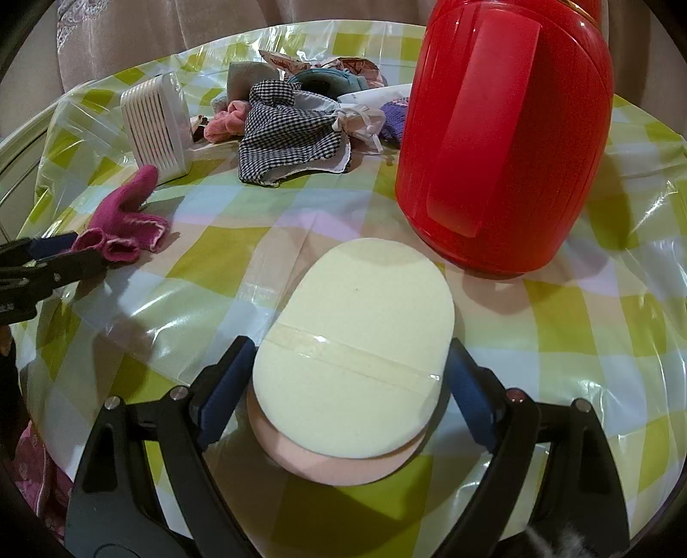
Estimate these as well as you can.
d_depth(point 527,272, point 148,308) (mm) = 20
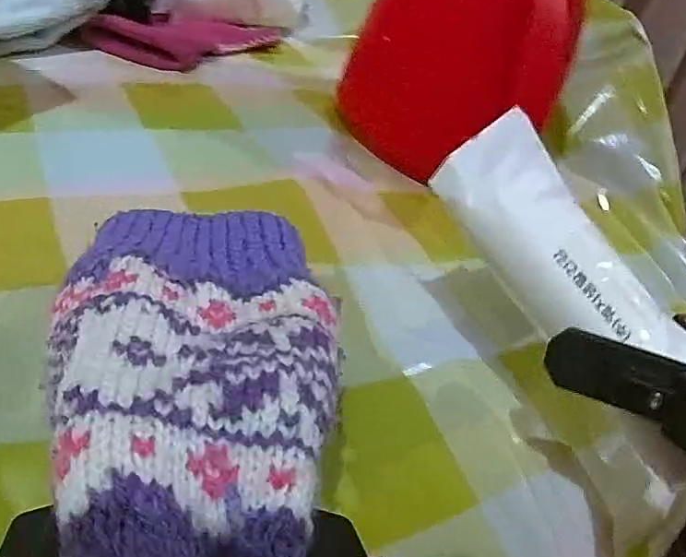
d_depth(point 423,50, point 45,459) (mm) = 169
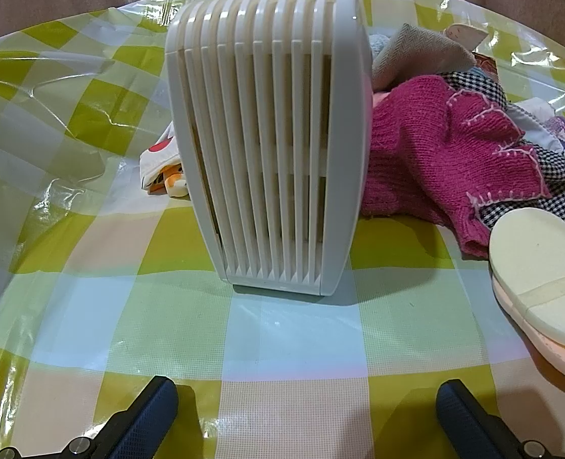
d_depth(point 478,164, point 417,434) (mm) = 65
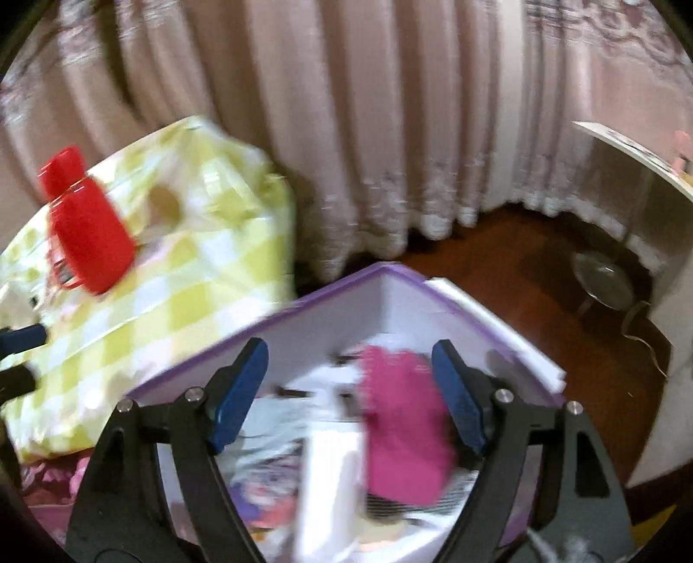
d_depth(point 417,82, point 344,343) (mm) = 343
